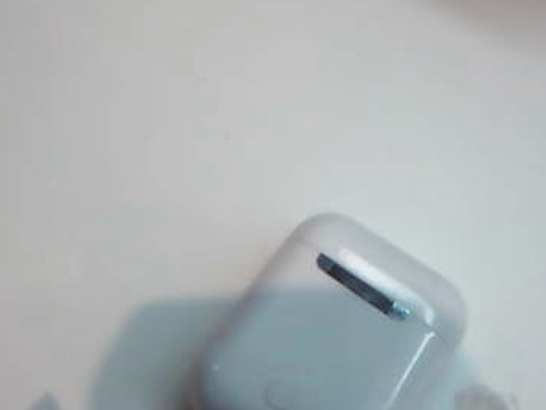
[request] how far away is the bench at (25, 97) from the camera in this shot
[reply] Looks like 0.203 meters.
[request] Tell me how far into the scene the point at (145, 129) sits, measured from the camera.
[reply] The camera is 0.194 meters from the point at (145, 129).
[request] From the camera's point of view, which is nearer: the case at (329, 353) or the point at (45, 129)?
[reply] The case at (329, 353), it seems.
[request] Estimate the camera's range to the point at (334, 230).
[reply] The depth is 0.155 meters.
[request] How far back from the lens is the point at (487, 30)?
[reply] 0.201 meters, roughly.
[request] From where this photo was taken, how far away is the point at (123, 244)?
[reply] 0.179 meters.
